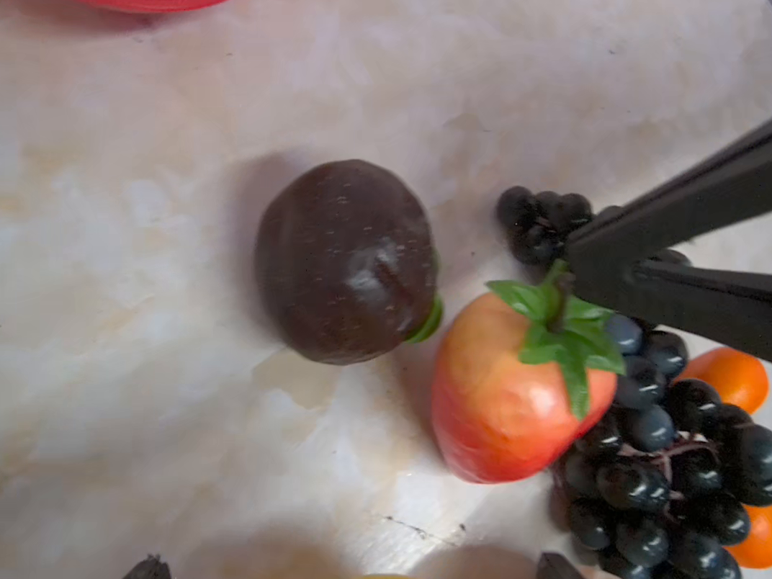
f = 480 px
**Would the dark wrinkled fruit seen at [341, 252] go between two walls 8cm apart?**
Yes.

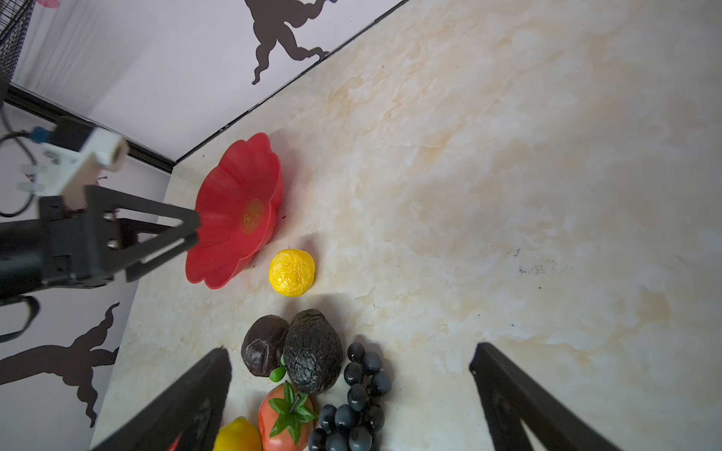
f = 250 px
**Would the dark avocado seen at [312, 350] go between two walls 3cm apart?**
No.

